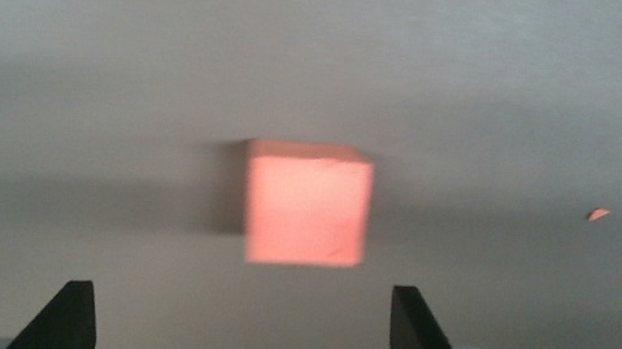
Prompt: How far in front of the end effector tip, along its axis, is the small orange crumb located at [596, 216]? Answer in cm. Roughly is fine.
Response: 18 centimeters.

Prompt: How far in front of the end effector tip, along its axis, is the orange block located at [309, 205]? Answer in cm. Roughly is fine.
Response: 10 centimeters.

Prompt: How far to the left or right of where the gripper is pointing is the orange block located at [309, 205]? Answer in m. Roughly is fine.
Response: Right: 0.03 meters.

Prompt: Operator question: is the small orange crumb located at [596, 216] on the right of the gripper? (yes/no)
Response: Yes.

